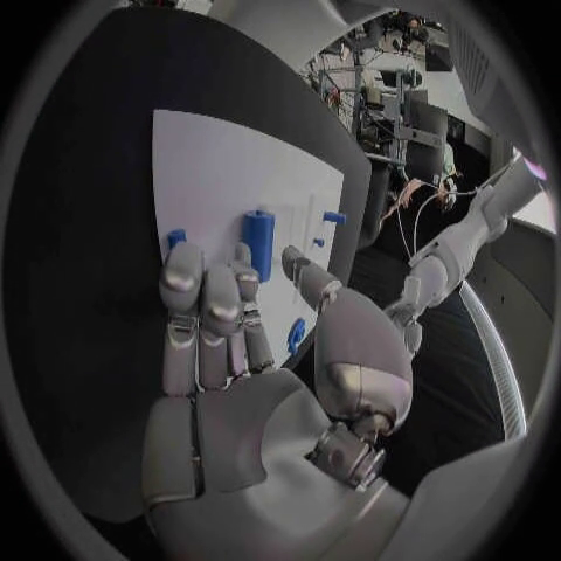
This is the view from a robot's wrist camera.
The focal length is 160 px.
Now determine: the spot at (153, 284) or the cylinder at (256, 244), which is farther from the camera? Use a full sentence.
Of the spot at (153, 284) and the cylinder at (256, 244), the more remote from the camera is the cylinder at (256, 244).
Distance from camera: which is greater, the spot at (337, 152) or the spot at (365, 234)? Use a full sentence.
As for the spot at (337, 152) and the spot at (365, 234), the farther away is the spot at (365, 234).
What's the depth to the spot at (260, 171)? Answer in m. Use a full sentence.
The spot at (260, 171) sits 0.151 metres from the camera.
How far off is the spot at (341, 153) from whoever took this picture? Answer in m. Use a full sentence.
From the viewpoint of this photo, the spot at (341, 153) is 0.285 metres away.
